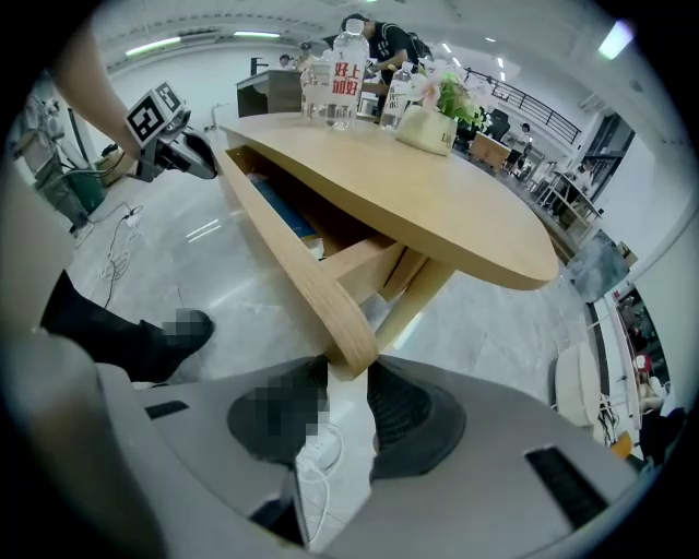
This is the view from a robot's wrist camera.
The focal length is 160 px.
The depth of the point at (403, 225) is 8.8 centimeters.
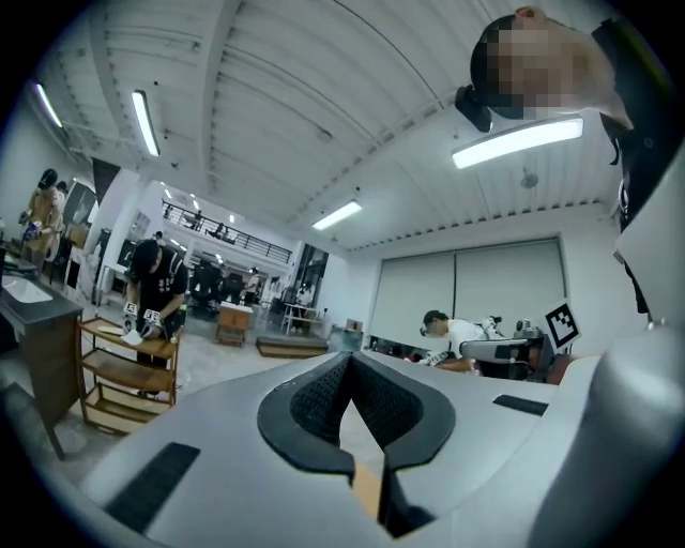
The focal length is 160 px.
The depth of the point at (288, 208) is 292.2 centimeters.
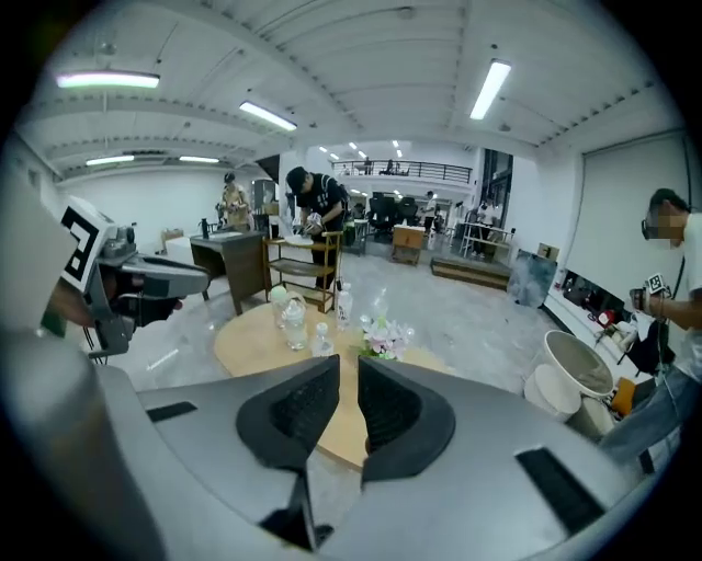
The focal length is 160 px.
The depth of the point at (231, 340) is 59.4 centimeters.
